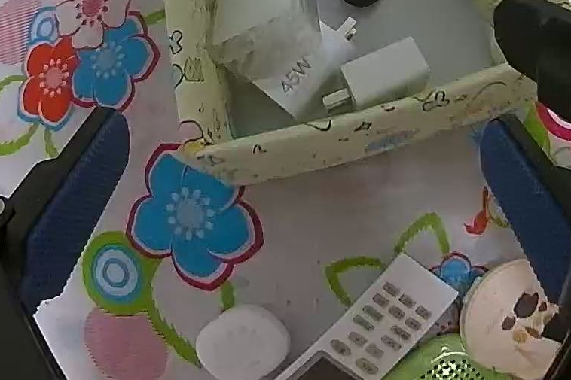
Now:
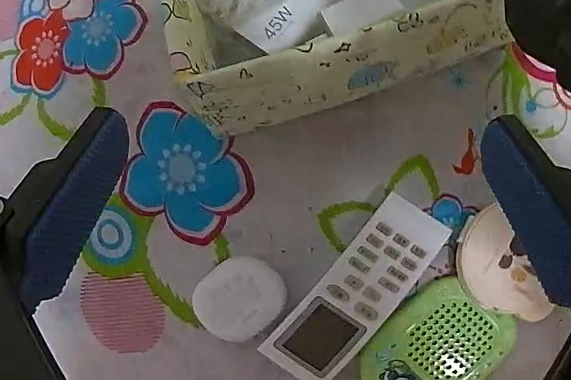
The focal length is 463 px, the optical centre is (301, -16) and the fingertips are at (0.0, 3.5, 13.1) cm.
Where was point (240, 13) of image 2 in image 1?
[256, 65]
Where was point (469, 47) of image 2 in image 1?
[493, 111]
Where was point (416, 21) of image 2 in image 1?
[442, 101]
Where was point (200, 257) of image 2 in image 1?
[206, 302]
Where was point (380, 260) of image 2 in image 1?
[384, 319]
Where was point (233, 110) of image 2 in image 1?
[244, 172]
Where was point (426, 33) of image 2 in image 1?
[451, 108]
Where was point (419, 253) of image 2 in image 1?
[424, 313]
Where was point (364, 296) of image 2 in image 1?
[366, 352]
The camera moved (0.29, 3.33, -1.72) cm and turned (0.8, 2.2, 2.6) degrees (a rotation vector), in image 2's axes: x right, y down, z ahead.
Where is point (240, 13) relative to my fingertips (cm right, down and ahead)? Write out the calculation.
Same point in image 1: (256, 65)
Lens distortion: small
With the camera's turn undone = (256, 65) rotated by (-0.8, -2.2, -2.6) degrees = (242, 74)
Parallax in y = 74 - 13 = 61 px
Pixels from centre = 74 - (-16) = 90 px
Depth = (focal length × move down - pixels from centre × move ahead) / parallax = (463 × 3.33 - 90 × (-1.72)) / 61 = (1541.79 - (-154.8)) / 61 = 1696.59 / 61 = 27.8 cm
Right of the camera = (x - centre x) × depth / focal length = (240 - 301) × 27.8 / 463 = -3.7 cm
Down from the camera = (y - centre y) × depth / focal length = (13 - (-16)) × 27.8 / 463 = 1.7 cm
From the fingertips = (right, down, depth) - fingertips = (-3.7, 1.7, 27.8) - (0.0, 3.5, 13.1) = (-3.7, -1.8, 14.7) cm
Is that point where the fingertips would close? no
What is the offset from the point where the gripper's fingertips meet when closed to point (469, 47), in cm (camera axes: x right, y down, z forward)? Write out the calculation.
Same point in image 1: (493, 111)
Lens distortion: too large to triangulate
Depth ≈ 26.1 cm
Right of the camera ≈ 10.0 cm
Down from the camera ≈ 3.8 cm
From the fingertips = (right, down, depth) - fingertips = (10.0, 3.8, 26.1) - (0.0, 3.5, 13.1) = (10.0, 0.3, 13.0) cm
Is that point where the fingertips would close? no
